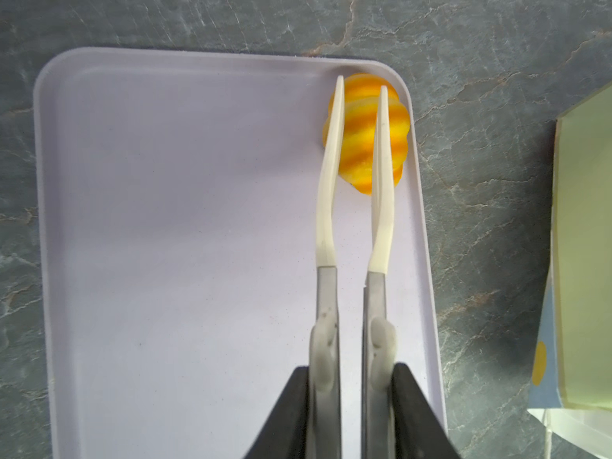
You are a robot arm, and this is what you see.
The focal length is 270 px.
Operator: What's the offset between my fingertips and the tray at pixel (x=180, y=145), per axis of my own frame in cm?
Robot: left: 12.2 centimeters / up: 5.2 centimeters / forward: 14.5 centimeters
